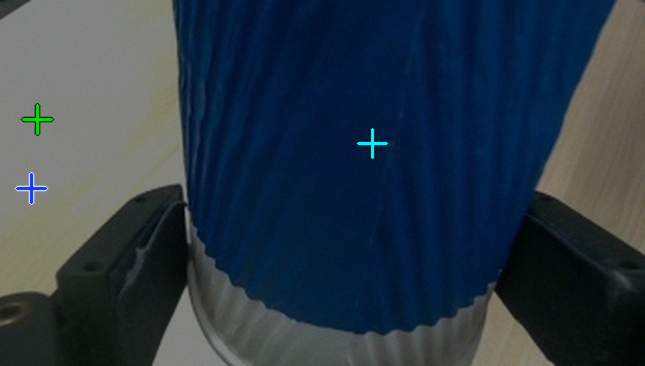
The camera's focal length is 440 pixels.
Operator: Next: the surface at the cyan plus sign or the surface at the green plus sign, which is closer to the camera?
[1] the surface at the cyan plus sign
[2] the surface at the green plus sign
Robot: [1] the surface at the cyan plus sign
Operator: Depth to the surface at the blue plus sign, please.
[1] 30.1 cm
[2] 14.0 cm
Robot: [1] 30.1 cm
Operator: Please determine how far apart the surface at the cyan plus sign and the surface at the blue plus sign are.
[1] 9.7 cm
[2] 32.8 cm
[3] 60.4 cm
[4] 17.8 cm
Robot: [2] 32.8 cm
